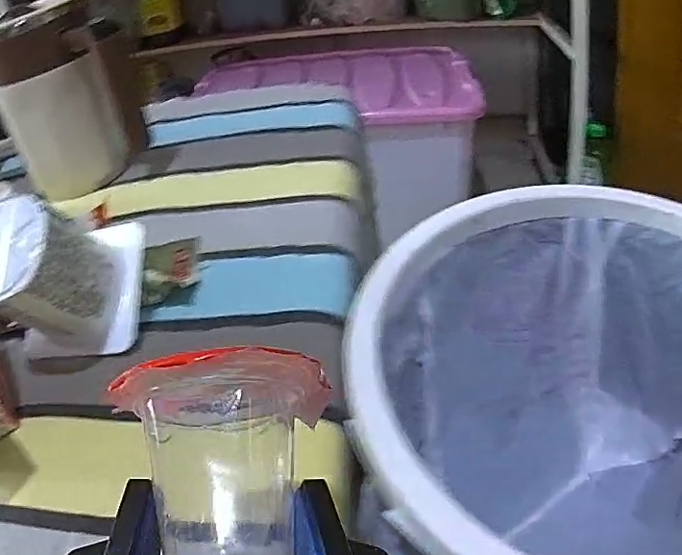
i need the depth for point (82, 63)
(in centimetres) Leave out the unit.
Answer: 34.0
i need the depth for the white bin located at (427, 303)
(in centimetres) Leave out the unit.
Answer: 29.3
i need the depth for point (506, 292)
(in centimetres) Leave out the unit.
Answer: 32.5
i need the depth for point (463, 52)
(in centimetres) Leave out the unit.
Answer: 130.9
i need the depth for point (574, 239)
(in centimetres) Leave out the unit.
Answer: 31.8
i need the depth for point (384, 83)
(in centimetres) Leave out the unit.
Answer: 102.6
